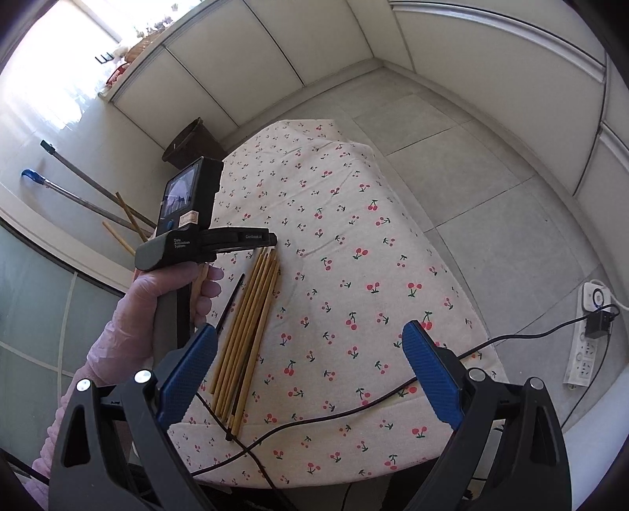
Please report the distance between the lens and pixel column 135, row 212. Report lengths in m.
The camera is 0.694 m from pixel column 135, row 212.

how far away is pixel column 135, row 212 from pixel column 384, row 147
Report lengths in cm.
Approximately 88.4 cm.

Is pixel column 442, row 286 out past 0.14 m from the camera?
yes

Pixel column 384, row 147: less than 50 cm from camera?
no

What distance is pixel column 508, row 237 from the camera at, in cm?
The camera is 40.5 cm from pixel column 508, row 237.

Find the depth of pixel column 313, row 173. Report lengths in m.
Estimated at 0.372 m.

